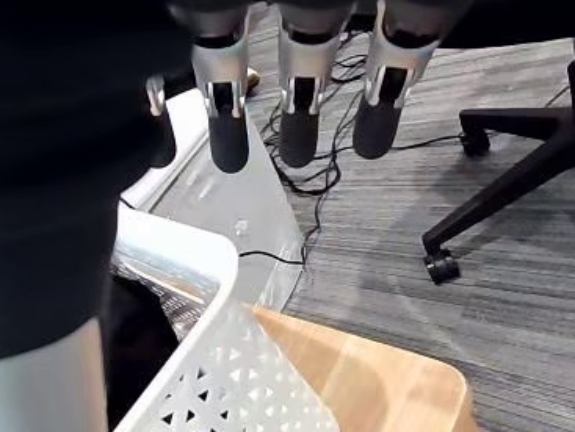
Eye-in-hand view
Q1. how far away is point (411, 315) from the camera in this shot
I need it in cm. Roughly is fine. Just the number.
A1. 90

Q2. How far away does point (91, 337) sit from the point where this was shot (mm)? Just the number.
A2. 93

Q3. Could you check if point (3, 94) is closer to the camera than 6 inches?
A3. Yes

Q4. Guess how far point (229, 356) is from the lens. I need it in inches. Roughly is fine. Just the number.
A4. 8

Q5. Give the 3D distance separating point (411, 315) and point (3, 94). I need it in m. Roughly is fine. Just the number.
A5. 0.90

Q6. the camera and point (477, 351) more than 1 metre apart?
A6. No

